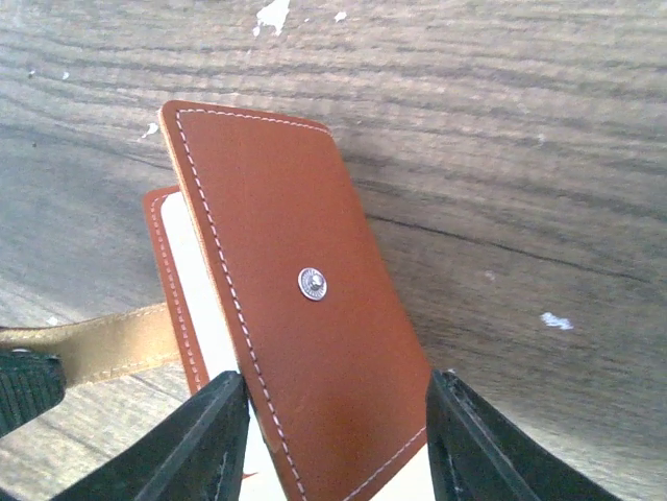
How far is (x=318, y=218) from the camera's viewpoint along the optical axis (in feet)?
0.40

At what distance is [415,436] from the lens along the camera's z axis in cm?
11.2

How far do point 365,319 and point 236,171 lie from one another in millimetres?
56

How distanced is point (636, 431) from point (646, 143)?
9.2 centimetres

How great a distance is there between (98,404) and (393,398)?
15.4 centimetres

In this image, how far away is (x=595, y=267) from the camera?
0.438 feet

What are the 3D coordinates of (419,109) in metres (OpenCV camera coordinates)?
(0.034, -0.054, 0.155)

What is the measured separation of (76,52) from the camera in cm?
21.3

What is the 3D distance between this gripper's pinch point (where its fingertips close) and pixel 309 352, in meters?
0.01

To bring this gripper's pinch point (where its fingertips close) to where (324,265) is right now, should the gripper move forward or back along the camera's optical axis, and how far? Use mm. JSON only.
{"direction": "forward", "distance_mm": 22}

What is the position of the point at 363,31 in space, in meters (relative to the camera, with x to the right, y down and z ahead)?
(0.013, -0.089, 0.164)

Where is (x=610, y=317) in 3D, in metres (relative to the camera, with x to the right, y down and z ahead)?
(0.091, 0.022, 0.131)

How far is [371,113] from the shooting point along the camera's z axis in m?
0.16

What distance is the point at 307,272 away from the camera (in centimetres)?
11.1

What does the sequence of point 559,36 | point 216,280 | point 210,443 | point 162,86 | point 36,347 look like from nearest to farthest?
point 210,443 < point 216,280 < point 36,347 < point 559,36 < point 162,86

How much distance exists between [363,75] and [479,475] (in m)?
0.15

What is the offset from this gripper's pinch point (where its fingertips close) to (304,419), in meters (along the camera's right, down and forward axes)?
(-0.008, 0.004, -0.004)

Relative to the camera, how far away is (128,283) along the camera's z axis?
0.19 m

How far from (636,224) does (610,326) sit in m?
0.03

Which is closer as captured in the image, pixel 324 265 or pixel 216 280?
pixel 216 280

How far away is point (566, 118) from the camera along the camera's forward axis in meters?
0.14

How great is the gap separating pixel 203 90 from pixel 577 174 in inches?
6.24

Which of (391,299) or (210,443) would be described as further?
(391,299)

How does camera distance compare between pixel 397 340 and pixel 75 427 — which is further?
pixel 75 427

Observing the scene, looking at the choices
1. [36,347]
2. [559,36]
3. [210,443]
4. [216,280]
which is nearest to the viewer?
[210,443]

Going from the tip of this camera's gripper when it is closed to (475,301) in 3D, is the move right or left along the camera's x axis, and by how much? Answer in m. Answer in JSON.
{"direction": "right", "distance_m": 0.050}

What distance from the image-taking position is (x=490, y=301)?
0.469 ft
